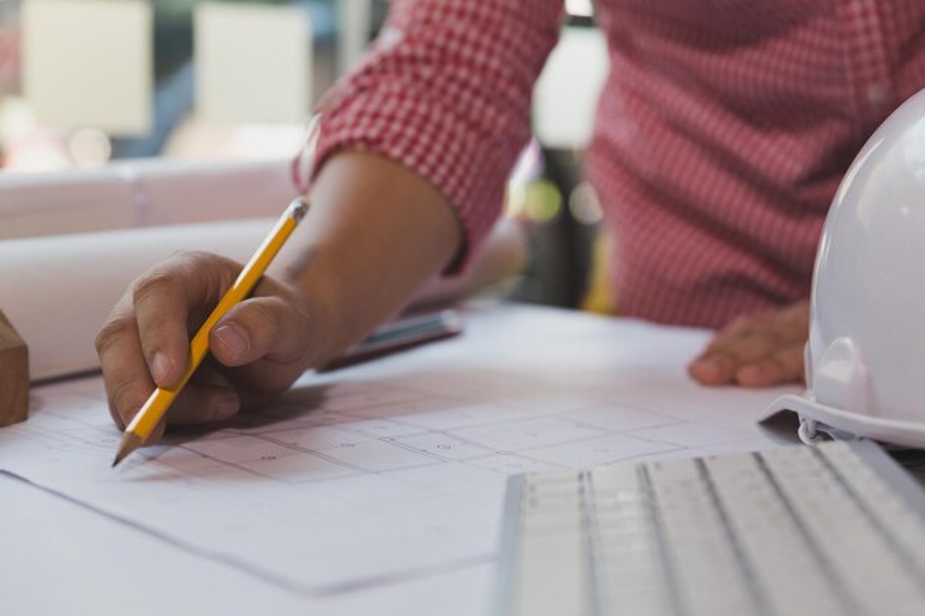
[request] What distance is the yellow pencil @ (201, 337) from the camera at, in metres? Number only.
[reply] 0.946
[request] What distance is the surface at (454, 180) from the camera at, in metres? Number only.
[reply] 1.196
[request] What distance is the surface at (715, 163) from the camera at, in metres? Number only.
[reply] 1.325
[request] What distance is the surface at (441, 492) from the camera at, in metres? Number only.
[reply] 0.845
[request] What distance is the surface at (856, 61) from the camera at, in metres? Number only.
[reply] 1.151
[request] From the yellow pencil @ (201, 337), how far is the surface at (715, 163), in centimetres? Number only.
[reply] 50.0
